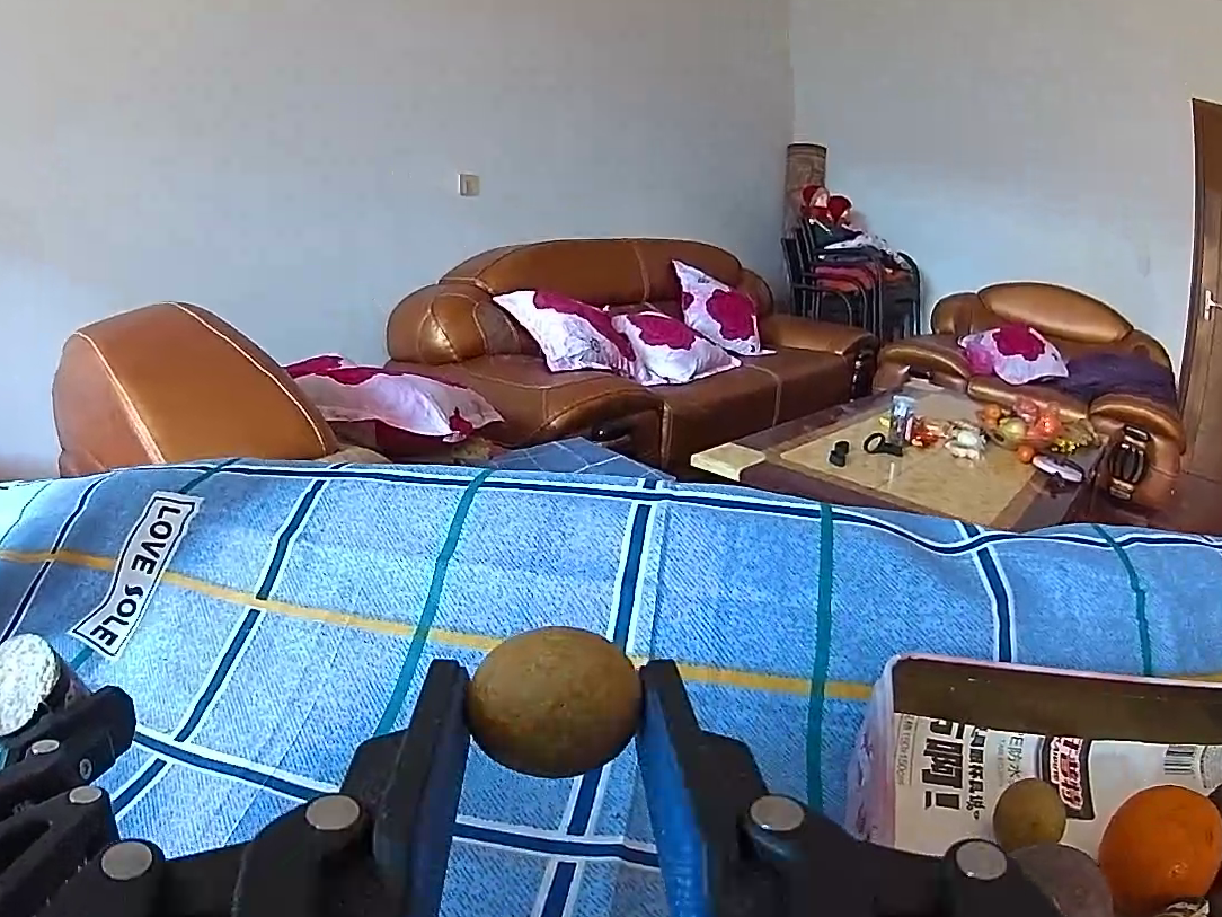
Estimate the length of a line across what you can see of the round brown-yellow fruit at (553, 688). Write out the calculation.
Actual size ~ 2.5 cm
Opposite edges: (553, 627), (553, 776)
Size in the image = 776 - 627 = 149 px
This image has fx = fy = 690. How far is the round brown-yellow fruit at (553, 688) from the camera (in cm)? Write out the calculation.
Depth = focal length * actual size / size in the image = 690 * 2.5 / 149 = 11.6 cm
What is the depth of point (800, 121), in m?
3.795
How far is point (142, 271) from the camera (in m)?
1.822
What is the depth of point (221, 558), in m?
0.305
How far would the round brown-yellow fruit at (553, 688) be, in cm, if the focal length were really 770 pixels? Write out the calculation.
Depth = focal length * actual size / size in the image = 770 * 2.5 / 149 = 12.9 cm
